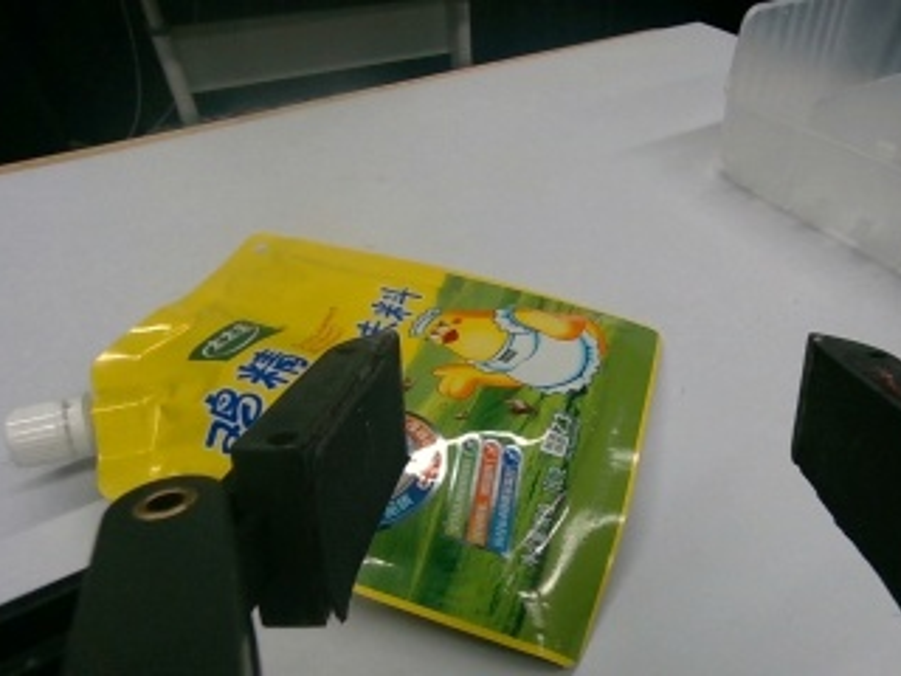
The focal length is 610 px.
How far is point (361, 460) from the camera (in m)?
0.078
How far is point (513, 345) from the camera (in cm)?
23.8
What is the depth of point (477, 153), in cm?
39.3
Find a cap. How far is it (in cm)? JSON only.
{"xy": [49, 429], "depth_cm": 19.3}
